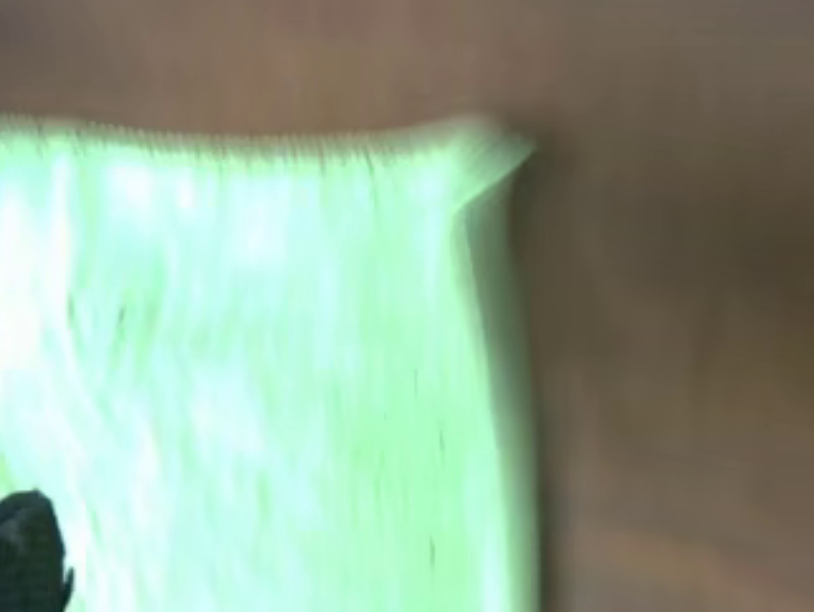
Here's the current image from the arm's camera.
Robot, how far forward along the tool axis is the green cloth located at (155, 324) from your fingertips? 5.1 inches
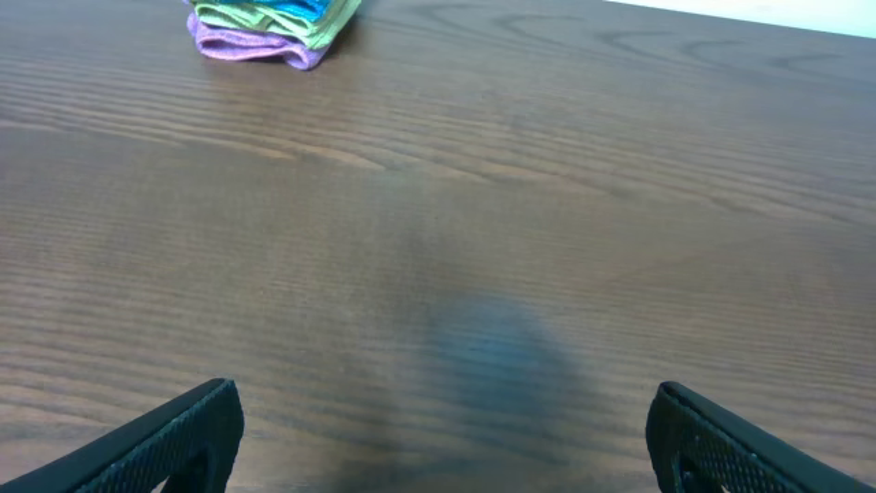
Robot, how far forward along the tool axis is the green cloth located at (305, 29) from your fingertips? 12.3 inches
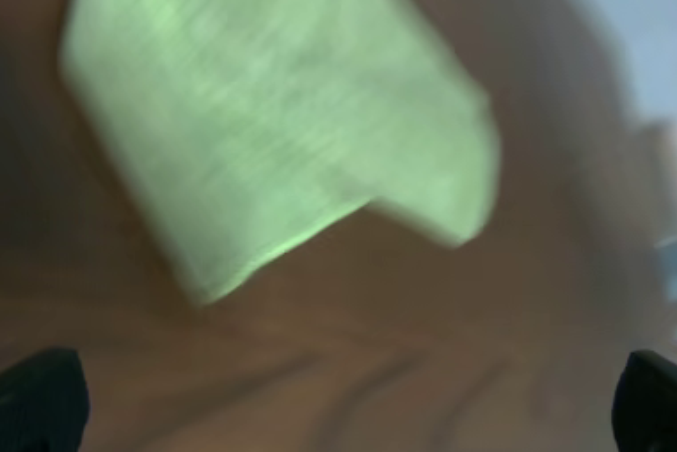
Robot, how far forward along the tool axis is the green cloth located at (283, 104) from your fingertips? 7.2 inches
